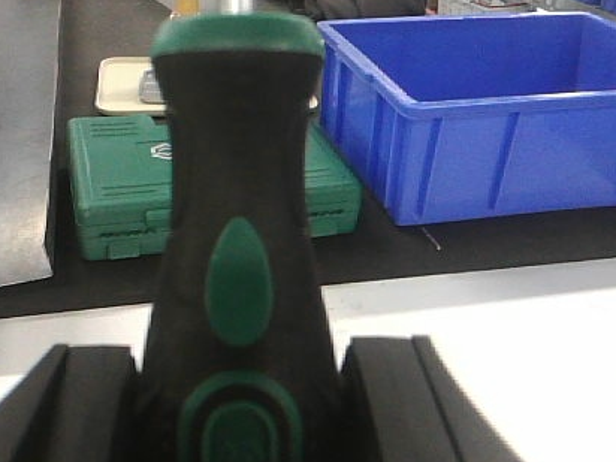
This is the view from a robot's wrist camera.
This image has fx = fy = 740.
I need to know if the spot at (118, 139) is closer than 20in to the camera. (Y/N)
N
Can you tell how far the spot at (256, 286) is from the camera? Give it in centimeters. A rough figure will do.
10cm
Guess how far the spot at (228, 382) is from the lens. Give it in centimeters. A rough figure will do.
10cm
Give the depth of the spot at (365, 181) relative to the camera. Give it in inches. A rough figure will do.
40in
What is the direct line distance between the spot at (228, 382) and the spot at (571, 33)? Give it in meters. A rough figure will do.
1.28m
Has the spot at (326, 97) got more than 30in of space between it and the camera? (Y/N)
Y
